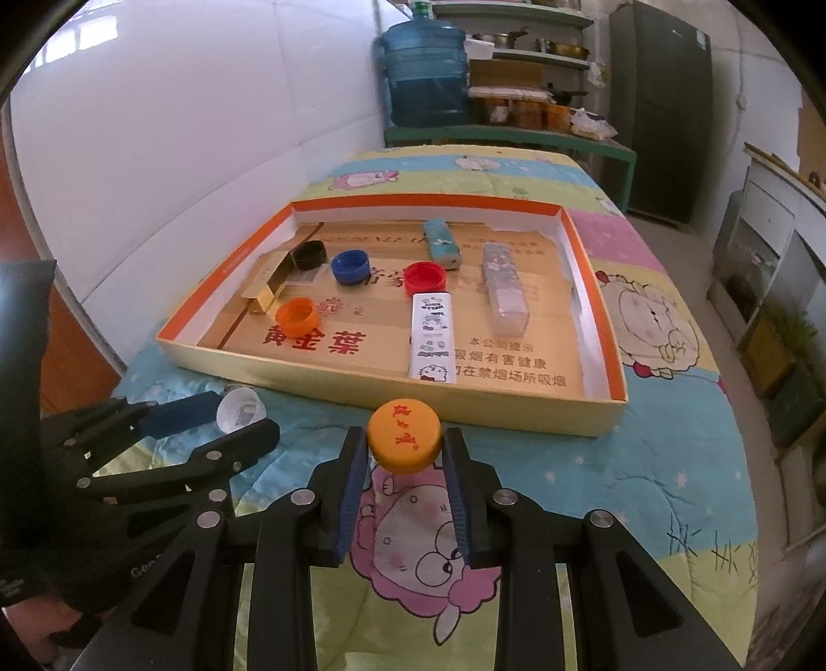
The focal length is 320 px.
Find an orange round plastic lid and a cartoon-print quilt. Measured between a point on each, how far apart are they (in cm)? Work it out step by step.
Orange round plastic lid: pixel (406, 429), depth: about 11.8 cm
Cartoon-print quilt: pixel (402, 604), depth: about 10.1 cm
Gap in the image plane: about 7.4 cm
Depth gap = 11.8 - 10.1 = 1.7 cm
Distance = sqrt(gap in the image plane^2 + depth gap^2) = sqrt(7.4^2 + 1.7^2) = 7.6 cm
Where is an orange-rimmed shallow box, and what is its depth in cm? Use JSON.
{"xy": [497, 376], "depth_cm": 17.4}
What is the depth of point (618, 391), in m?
0.127
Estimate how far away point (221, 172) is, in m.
0.302
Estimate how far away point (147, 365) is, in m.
0.212
